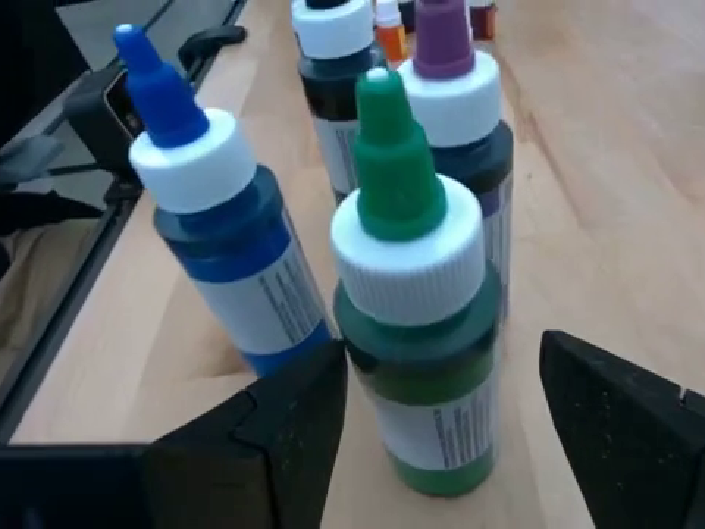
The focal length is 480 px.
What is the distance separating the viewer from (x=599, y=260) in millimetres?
187

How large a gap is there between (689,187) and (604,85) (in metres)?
0.10

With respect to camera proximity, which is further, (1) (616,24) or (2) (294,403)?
(1) (616,24)

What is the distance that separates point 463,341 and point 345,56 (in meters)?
0.13

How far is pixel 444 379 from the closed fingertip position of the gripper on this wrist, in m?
0.01

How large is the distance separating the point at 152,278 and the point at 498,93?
7.39 inches

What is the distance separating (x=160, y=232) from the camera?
12.9 cm

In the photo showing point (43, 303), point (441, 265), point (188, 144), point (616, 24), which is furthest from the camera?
point (43, 303)

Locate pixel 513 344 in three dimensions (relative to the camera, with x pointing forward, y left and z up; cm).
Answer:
(17.1, -6.0, -3.0)

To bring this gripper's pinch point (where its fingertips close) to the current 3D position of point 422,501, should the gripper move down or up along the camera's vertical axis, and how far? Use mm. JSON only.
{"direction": "down", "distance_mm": 53}

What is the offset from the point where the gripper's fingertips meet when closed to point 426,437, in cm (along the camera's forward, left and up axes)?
(0.5, 0.4, -2.2)

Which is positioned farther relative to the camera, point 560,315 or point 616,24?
point 616,24

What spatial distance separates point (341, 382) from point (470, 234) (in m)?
0.04

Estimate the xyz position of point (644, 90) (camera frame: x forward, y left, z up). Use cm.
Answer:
(26.6, -17.4, 10.4)

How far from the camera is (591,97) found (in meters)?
0.27

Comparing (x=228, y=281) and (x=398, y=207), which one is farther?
(x=228, y=281)

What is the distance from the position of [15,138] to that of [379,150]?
820 mm

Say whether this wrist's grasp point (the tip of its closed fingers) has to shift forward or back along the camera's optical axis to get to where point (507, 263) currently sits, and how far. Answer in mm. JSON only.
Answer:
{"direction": "forward", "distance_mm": 46}

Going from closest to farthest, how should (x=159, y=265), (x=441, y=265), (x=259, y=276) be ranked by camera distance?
(x=441, y=265), (x=259, y=276), (x=159, y=265)

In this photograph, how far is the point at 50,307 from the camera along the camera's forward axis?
0.24m

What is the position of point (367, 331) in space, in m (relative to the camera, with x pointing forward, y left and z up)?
(0.094, -0.003, -0.013)

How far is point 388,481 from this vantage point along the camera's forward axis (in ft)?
0.48

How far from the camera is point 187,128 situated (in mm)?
116

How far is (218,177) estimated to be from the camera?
0.392 feet

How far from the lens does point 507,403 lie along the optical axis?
0.16m

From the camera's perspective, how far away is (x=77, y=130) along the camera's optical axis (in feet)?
0.93

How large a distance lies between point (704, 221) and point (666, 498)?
176 mm
